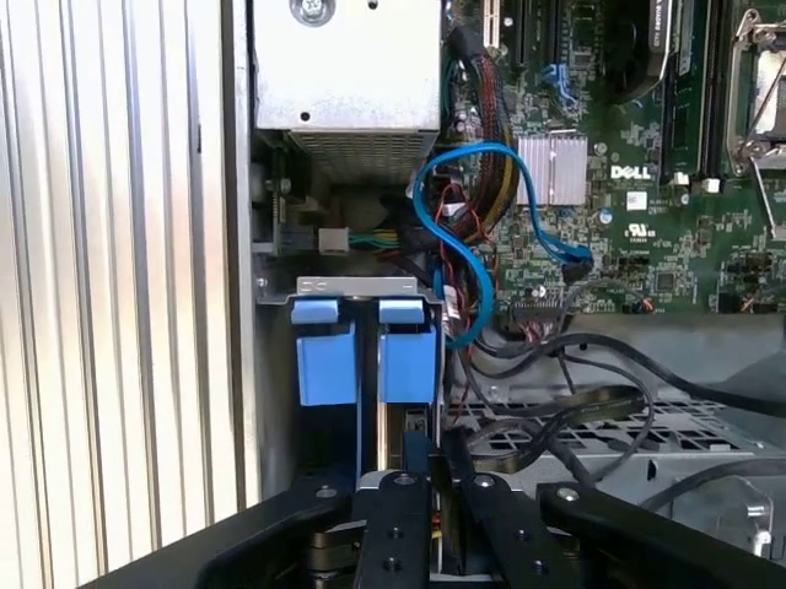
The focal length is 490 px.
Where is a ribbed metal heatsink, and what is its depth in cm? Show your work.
Pixel: (552, 169)
Opposite edges: (553, 133), (553, 205)
Span in the image = 205 - 133 = 72 px
Real span: about 4.5 cm
Depth = focal length * real span / span in the image = 490 * 4.5 / 72 = 30.6 cm
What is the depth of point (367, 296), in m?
0.185
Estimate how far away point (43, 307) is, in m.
0.320
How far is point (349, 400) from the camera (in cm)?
18.3
